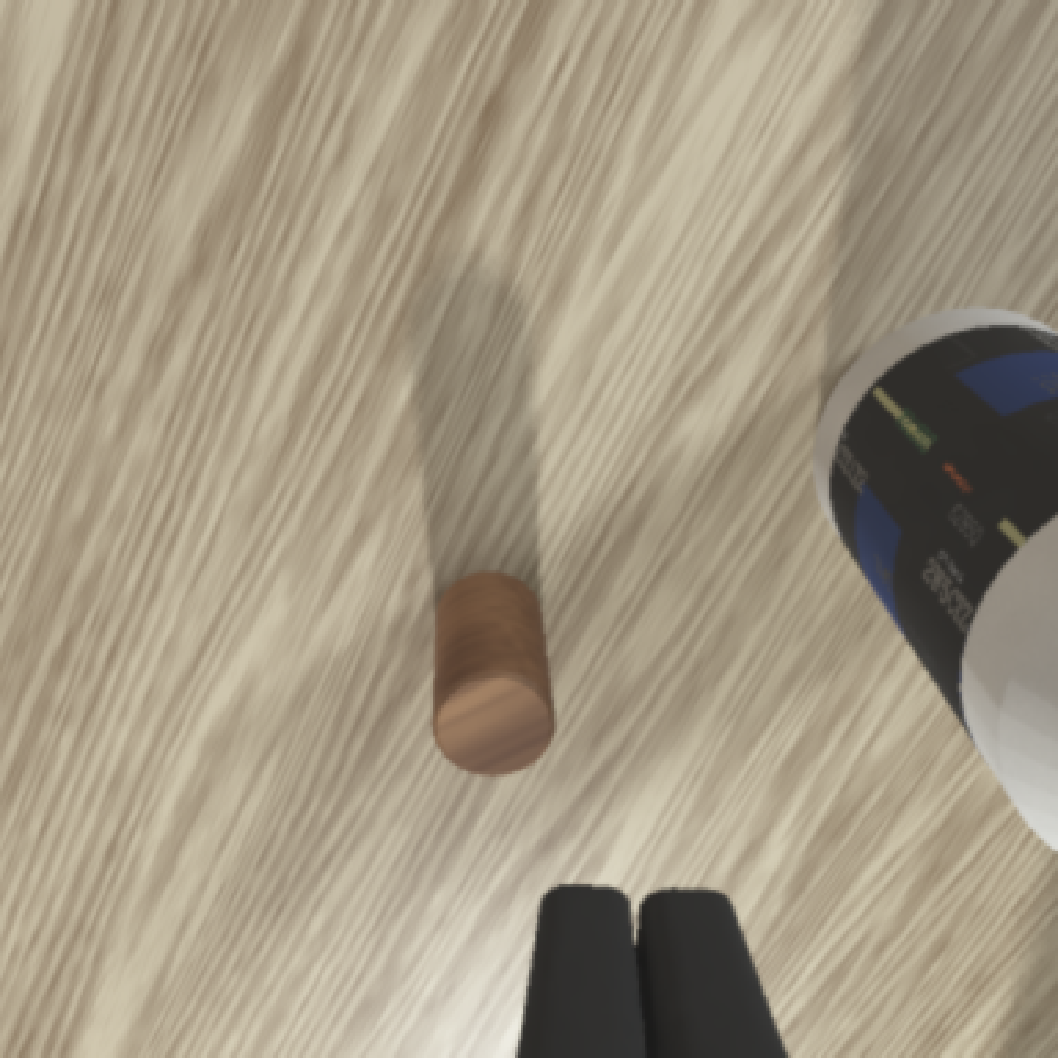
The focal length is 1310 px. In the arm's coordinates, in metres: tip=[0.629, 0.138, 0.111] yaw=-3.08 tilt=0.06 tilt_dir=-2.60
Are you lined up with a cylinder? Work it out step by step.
Cylinder: at (491, 676)
Spot straight below the gripper: (521, 317)
Gap right in the image: about -0.007 m
Gap up in the image: about -0.061 m
Image right, in the arm's axes = (cos(yaw), sin(yaw)) = (cos(-3.08), sin(-3.08)) = (-0.998, -0.062)
Image up, in the arm's axes = (-sin(yaw), cos(yaw)) = (0.062, -0.998)
Move = gap right * image right + gap up * image up = -0.007 * (-0.998, -0.062) + (-0.061) * (0.062, -0.998) = (0.003, 0.061) m
Target = tip + move = (0.629, 0.138) + (0.003, 0.061) = (0.632, 0.199) m
Distance to move = sqrt(0.003^2 + 0.061^2) = 0.061 m
Lined up (within 0.02 m)? 0.061 >= 0.02, so no
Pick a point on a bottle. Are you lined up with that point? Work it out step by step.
Bottle: at (1042, 571)
Spot straight below the gripper: (521, 317)
Gap right in the image: about 0.072 m
Gap up in the image: about -0.010 m
Image right, in the arm's axes = (cos(yaw), sin(yaw)) = (cos(-3.08), sin(-3.08)) = (-0.998, -0.062)
Image up, in the arm's axes = (-sin(yaw), cos(yaw)) = (0.062, -0.998)
Move = gap right * image right + gap up * image up = 0.072 * (-0.998, -0.062) + (-0.010) * (0.062, -0.998) = (-0.072, 0.006) m
Target = tip + move = (0.629, 0.138) + (-0.072, 0.006) = (0.557, 0.144) m
Distance to move = sqrt((-0.072)^2 + 0.006^2) = 0.072 m
Lined up (within 0.02 m)? 0.072 >= 0.02, so no
